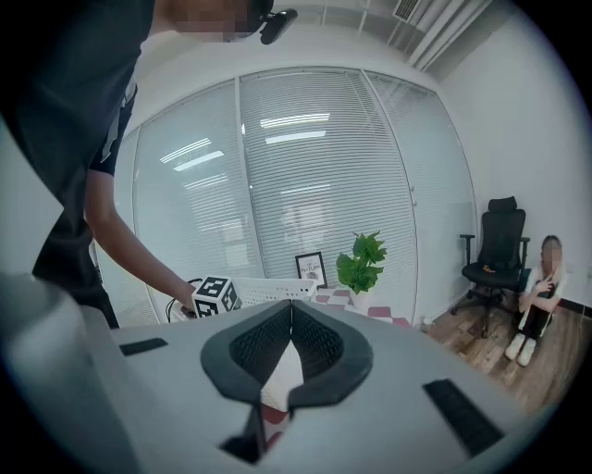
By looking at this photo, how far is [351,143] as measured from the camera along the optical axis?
794mm

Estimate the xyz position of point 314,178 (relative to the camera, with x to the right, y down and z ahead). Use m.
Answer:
(0.121, -0.332, 0.808)

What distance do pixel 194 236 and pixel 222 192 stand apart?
13.90 inches

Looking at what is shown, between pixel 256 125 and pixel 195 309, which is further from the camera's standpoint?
pixel 256 125

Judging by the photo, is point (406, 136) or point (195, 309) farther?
point (406, 136)

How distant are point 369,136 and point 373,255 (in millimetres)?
853

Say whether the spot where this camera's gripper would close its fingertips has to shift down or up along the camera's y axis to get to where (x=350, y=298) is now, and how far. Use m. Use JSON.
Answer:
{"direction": "down", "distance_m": 0.246}

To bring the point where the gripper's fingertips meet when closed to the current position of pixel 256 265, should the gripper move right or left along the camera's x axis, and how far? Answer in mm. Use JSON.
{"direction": "left", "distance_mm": 220}

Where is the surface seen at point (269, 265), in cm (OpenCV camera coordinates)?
(-14.7, 19.5, 82.5)

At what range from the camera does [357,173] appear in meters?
0.801

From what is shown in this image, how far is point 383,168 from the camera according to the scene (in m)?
0.794

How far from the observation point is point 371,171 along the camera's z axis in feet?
2.617

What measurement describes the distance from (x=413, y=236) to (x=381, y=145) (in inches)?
26.61

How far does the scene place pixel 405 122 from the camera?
770 mm

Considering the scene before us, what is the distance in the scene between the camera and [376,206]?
0.805 m

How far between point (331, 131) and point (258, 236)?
0.832 metres

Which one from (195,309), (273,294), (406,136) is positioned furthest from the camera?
(406,136)

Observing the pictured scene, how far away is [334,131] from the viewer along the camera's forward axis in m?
0.793

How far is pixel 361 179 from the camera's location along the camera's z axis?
802 mm

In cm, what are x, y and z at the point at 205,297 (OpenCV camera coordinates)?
(-16.0, 11.7, 21.6)

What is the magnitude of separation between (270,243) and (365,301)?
0.581 m

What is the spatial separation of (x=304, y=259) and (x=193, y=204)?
813 millimetres

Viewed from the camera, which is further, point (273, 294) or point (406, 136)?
point (406, 136)

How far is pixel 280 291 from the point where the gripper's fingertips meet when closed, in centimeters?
32.2

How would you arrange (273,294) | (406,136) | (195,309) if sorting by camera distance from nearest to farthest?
1. (195,309)
2. (273,294)
3. (406,136)

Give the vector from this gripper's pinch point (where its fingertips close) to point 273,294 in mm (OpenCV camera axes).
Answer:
(-58, 142, 311)

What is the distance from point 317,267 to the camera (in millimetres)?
779
